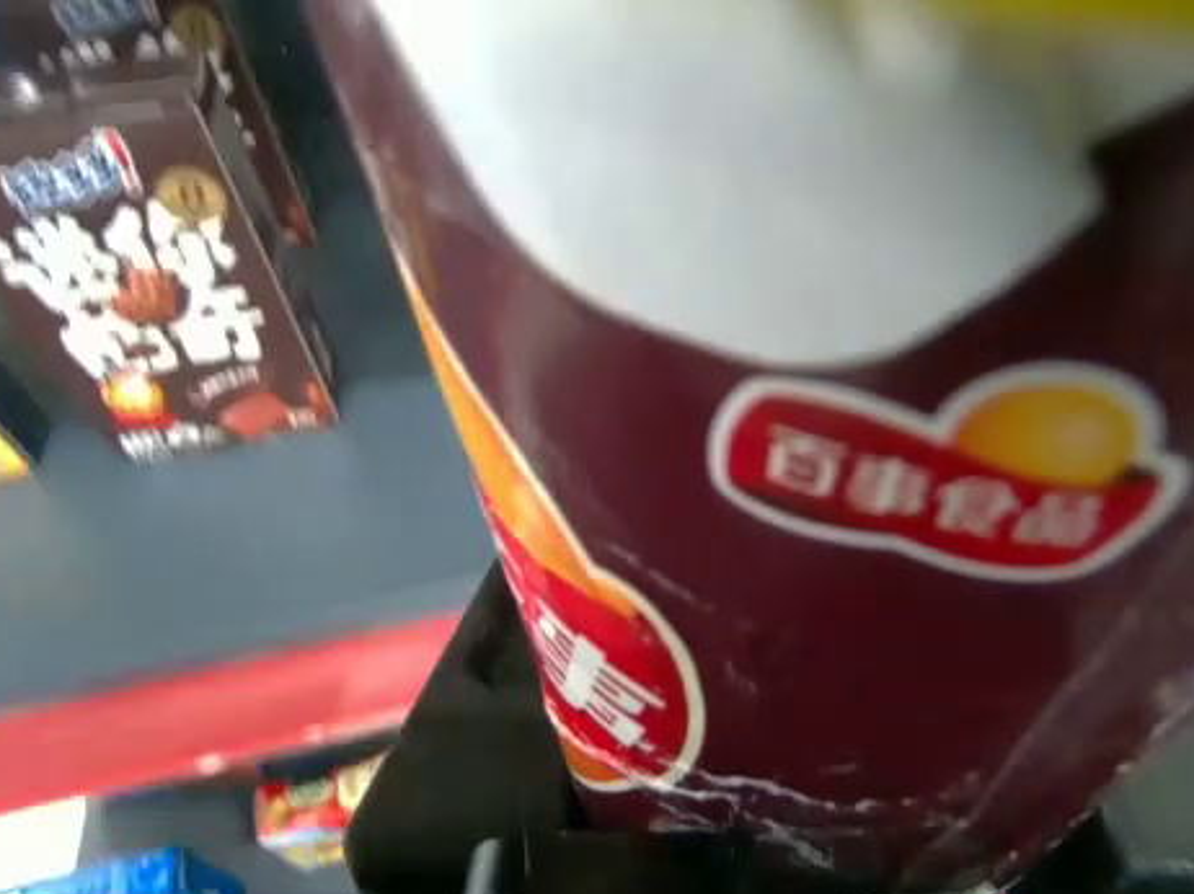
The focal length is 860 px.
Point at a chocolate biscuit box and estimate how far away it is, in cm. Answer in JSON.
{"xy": [76, 176], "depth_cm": 27.1}
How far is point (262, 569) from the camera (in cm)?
33.1
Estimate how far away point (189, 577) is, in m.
0.328
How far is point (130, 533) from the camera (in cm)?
34.0
